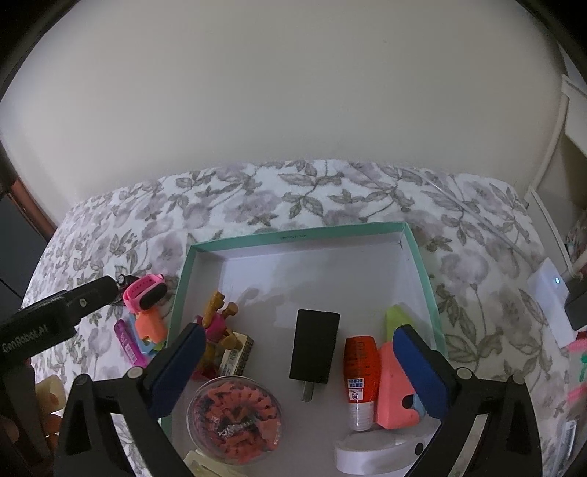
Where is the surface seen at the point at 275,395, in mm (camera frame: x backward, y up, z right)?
(-160, -112, -18)

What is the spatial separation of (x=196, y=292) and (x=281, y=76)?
0.310 m

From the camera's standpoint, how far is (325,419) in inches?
5.65

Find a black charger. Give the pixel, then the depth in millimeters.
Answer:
(313, 352), 141 millimeters

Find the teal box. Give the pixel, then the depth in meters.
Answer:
(293, 233), 0.220 meters

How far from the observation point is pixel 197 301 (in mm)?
218

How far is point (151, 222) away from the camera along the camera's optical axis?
1.034ft

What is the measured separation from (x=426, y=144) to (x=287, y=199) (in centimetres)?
24.0

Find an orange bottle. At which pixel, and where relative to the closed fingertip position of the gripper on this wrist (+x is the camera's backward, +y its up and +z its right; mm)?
(361, 377), offset (-11, -48, 44)

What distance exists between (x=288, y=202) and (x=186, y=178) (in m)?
0.224

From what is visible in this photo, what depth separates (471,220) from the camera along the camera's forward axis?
229 millimetres

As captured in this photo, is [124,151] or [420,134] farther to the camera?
[124,151]

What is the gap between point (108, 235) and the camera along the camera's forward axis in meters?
0.327

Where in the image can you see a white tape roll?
[377, 451]

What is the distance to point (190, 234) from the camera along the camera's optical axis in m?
0.269

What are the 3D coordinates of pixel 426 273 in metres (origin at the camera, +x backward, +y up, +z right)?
(-0.170, -0.013, 0.109)

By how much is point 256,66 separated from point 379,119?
0.649ft

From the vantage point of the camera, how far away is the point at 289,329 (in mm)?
192

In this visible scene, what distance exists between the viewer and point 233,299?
215 mm

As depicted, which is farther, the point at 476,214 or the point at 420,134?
the point at 420,134

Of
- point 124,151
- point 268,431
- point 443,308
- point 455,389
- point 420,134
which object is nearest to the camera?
point 455,389

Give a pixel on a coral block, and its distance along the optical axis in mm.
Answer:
(394, 385), 134 mm
